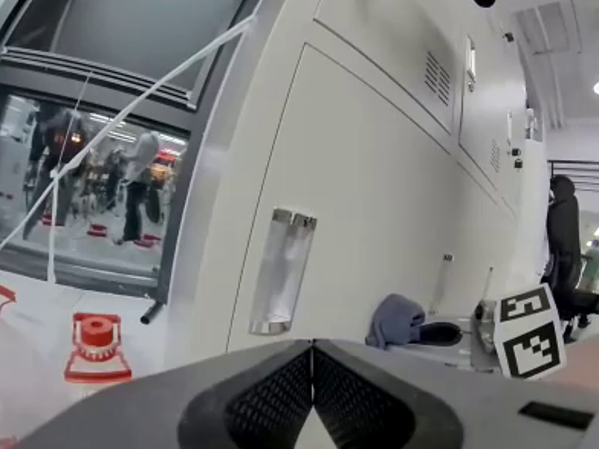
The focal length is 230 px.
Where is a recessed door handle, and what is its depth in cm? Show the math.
Location: (278, 275)
Endpoints: (265, 334), (296, 212)
Apparent size = sqrt((296 - 265)**2 + (334 - 212)**2) = 126 px
Physical size ~ 10.7 cm
Depth = focal length * physical size / apparent size = 230 * 10.7 / 126 = 19.5 cm
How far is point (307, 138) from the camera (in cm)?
18.3
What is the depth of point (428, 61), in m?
0.270
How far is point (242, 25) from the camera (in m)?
0.496
